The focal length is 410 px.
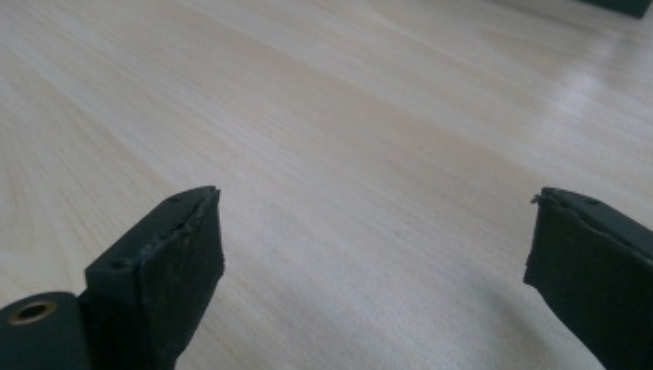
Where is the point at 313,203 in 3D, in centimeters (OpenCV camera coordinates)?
(-0.4, 0.6, 14.0)

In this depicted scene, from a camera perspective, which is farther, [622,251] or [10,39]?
[10,39]

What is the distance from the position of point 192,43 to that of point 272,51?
0.144 ft

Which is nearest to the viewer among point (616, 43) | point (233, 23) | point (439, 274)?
point (439, 274)

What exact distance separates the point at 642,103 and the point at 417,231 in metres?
0.106

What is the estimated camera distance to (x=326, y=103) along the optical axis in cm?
16.8

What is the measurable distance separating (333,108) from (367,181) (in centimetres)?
4.0

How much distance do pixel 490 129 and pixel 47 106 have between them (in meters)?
0.194

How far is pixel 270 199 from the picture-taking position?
5.61 inches

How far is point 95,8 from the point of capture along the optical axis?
0.238m

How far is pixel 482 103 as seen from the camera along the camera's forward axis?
0.524 ft

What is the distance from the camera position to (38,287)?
0.132 m

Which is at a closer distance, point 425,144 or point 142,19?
point 425,144

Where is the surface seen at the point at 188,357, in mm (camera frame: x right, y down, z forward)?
(-38, 48, 114)

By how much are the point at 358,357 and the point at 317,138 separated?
3.21 inches

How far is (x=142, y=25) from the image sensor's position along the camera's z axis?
22.0 cm

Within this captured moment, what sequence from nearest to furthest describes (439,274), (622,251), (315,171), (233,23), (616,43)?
(622,251) < (439,274) < (315,171) < (616,43) < (233,23)

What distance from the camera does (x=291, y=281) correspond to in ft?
0.406

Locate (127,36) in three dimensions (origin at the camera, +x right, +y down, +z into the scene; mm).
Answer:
(-106, -79, 215)

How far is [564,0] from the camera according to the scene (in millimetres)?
195

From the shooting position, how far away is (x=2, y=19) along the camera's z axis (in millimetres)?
242

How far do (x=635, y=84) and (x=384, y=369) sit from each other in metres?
0.149

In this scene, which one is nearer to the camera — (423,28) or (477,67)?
(477,67)
